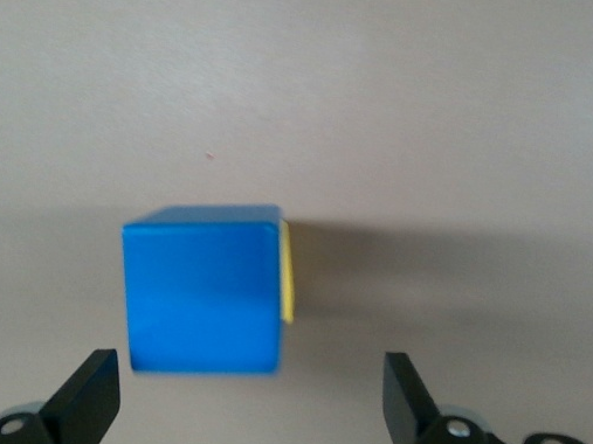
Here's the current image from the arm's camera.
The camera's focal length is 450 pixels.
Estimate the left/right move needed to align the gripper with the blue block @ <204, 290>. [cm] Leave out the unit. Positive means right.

-1.5

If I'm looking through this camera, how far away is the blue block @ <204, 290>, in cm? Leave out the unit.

14.3

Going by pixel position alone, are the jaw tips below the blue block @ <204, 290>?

yes

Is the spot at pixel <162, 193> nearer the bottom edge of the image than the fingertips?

no

